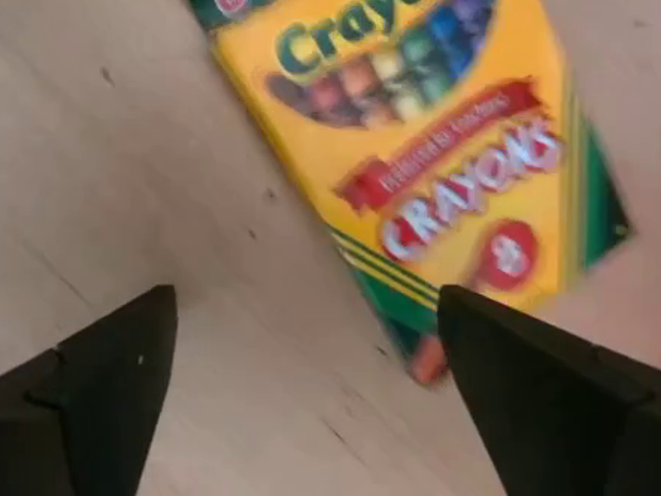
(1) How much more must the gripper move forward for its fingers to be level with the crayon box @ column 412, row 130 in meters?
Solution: 0.022m
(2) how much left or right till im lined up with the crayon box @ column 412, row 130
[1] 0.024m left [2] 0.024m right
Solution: [2]
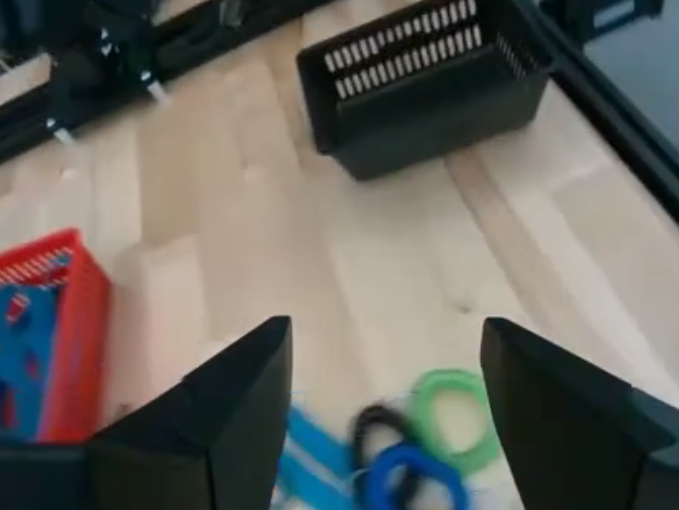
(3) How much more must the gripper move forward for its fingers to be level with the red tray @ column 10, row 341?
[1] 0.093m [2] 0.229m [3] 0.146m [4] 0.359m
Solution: [2]
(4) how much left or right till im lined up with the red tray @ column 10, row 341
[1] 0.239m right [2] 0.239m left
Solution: [2]
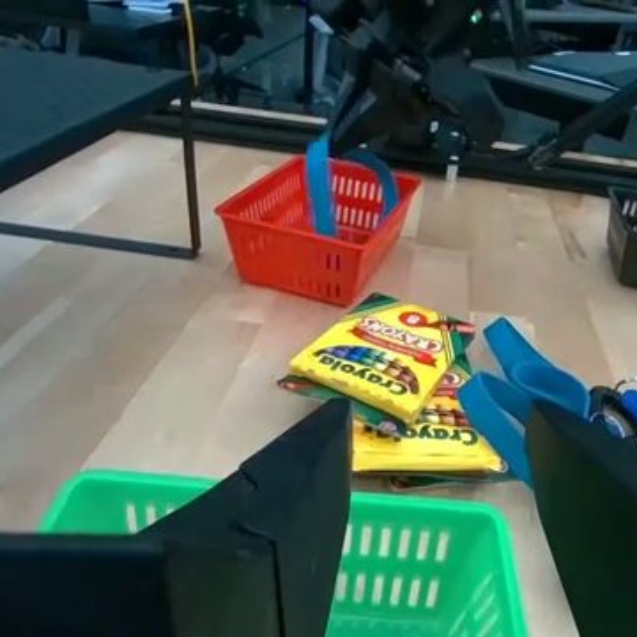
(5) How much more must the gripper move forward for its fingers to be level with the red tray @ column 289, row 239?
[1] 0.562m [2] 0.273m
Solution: [2]
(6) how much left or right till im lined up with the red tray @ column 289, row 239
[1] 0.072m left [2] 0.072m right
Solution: [1]
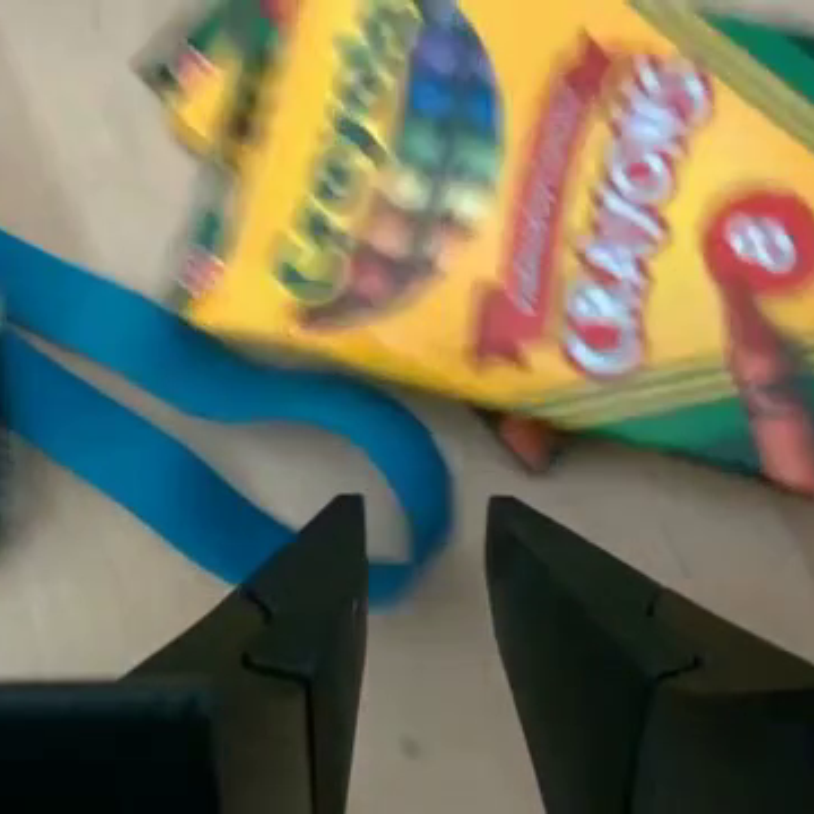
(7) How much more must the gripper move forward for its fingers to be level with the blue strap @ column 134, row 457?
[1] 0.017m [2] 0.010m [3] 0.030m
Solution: [3]
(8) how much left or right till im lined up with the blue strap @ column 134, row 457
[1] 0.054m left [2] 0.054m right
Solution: [1]
